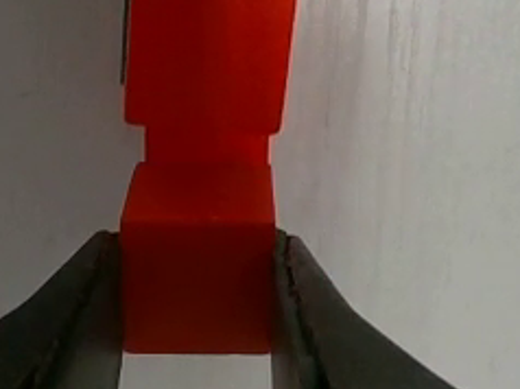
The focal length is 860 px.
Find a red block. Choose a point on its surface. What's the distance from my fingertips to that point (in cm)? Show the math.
Where the fingertips would meet: at (200, 252), depth ~ 14.9 cm
Red block: at (199, 221), depth ~ 13.0 cm
Ahead = object depth - fingertip depth = 13.0 - 14.9 = -1.9 cm
Right of the fingertips ~ 0.1 cm
Down from the fingertips ~ -0.7 cm
Total distance = sqrt(ahead**2 + right**2 + down**2) = sqrt((-1.9)**2 + 0.1**2 + (-0.7)**2) = 2.0 cm
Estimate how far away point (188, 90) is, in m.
0.13
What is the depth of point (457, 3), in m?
0.19
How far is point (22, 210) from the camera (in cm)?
20.1
